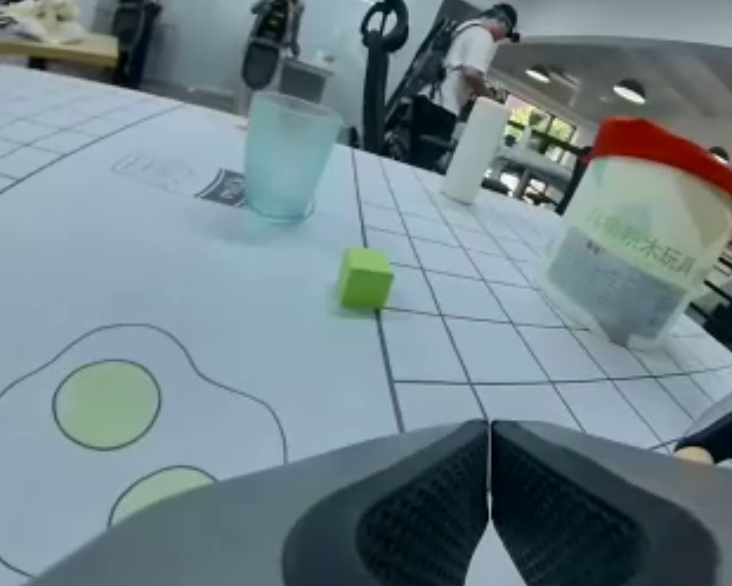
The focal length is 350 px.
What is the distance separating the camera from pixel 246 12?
12.169ft

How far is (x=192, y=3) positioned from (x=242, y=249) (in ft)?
16.904

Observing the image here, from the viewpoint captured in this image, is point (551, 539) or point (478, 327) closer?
point (551, 539)

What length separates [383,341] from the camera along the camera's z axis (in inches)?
9.13

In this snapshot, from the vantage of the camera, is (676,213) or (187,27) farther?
(187,27)

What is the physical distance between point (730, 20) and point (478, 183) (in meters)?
2.839

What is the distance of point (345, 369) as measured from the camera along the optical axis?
20.5 centimetres

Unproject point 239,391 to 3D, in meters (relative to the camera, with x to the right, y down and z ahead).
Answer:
(-0.061, 0.046, 0.176)

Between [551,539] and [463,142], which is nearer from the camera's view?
[551,539]

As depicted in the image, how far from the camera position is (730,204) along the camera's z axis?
197mm

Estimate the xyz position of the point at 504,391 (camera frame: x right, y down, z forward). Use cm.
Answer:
(8.4, 6.5, 21.4)

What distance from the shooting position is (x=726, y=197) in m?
0.195

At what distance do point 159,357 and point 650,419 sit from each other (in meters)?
0.317

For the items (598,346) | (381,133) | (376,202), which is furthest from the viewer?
(381,133)

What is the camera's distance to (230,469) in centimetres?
14.3

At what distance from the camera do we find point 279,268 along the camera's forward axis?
27.0cm

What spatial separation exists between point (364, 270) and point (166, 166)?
0.866 feet

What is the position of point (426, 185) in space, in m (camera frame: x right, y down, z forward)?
(0.097, -0.184, 0.591)

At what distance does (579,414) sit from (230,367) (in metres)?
0.210

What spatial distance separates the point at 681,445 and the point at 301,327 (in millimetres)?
248

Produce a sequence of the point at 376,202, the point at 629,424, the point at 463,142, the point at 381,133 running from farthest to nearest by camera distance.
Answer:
1. the point at 381,133
2. the point at 463,142
3. the point at 376,202
4. the point at 629,424

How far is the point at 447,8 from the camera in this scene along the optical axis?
393.5 centimetres

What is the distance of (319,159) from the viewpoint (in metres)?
0.308
